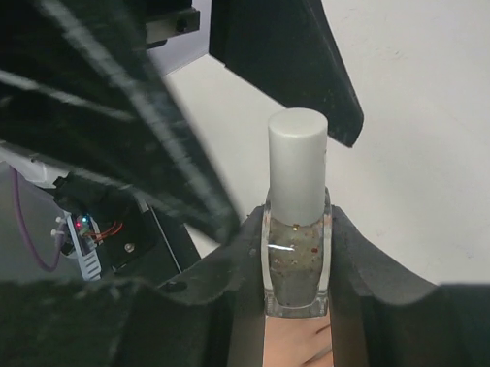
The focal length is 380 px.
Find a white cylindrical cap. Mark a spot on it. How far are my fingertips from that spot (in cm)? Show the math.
Where the fingertips would meet: at (298, 214), depth ≈ 14.9 cm
White cylindrical cap: at (297, 130), depth ≈ 9.4 cm
Forward = object depth - fingertip depth = 9.4 - 14.9 = -5.5 cm
Right of the fingertips ≈ 0.0 cm
Down from the fingertips ≈ -2.7 cm
Total distance = sqrt(forward^2 + right^2 + down^2) = sqrt((-5.5)^2 + 0.0^2 + (-2.7)^2) = 6.1 cm
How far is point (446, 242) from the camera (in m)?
0.503
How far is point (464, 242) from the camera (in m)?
0.499
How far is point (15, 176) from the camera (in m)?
0.674
